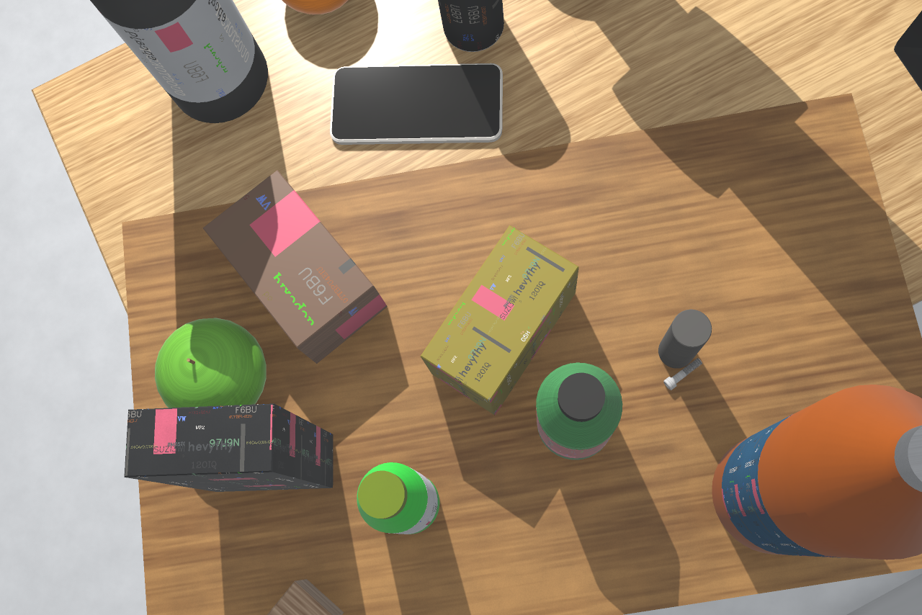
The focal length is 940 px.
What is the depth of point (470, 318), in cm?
67.4
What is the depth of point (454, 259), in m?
0.77
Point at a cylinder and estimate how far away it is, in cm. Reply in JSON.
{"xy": [684, 338], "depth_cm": 65.2}
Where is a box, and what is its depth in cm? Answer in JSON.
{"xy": [295, 267], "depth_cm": 70.8}
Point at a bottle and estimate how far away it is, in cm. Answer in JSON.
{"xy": [578, 410], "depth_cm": 59.5}
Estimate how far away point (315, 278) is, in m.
0.70
